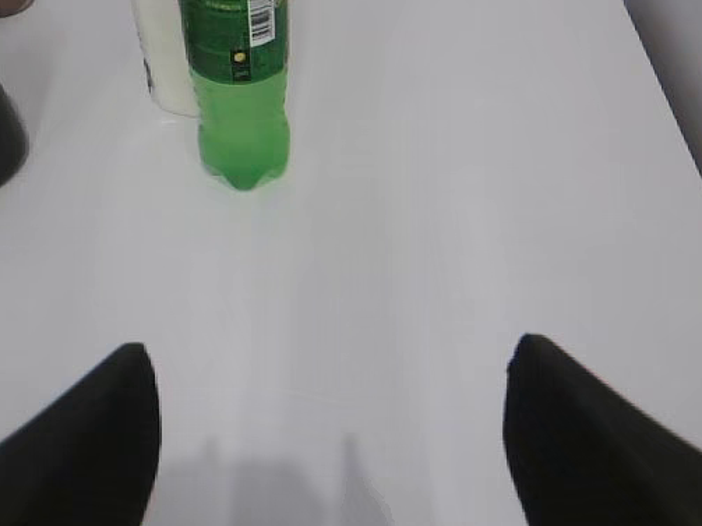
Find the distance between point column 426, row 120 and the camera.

19.5 inches

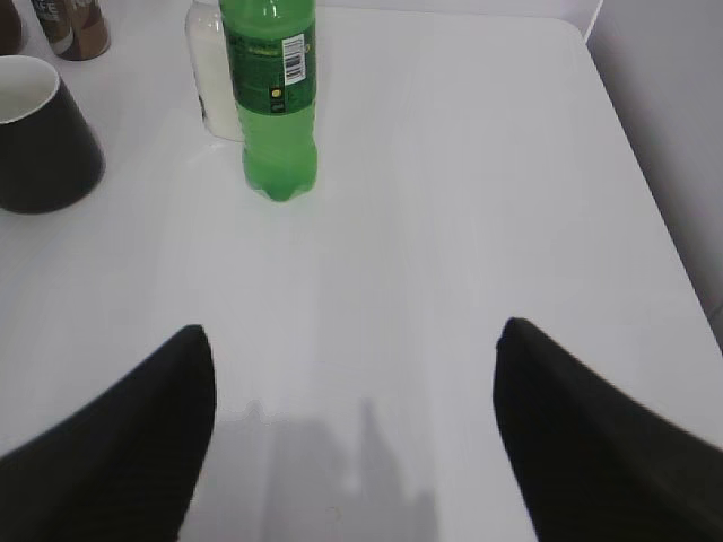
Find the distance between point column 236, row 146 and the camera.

19.0 inches

